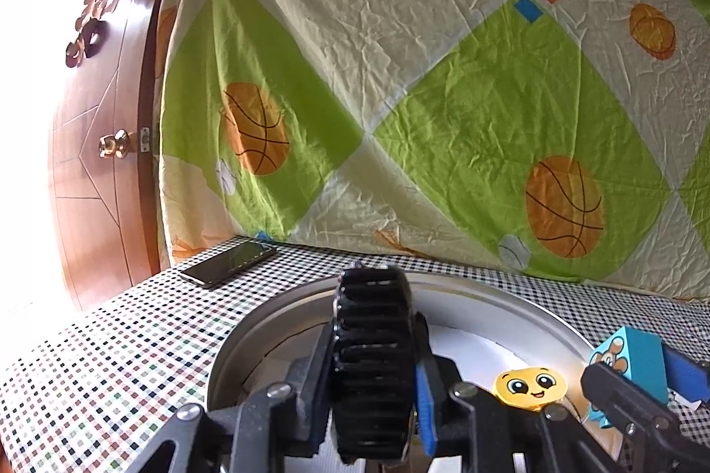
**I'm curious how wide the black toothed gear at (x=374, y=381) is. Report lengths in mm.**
About 27mm.

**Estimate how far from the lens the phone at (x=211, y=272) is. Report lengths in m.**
About 0.390m.

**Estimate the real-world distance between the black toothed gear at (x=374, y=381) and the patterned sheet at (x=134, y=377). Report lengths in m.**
About 0.243m.

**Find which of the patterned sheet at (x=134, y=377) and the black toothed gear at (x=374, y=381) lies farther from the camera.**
The patterned sheet.

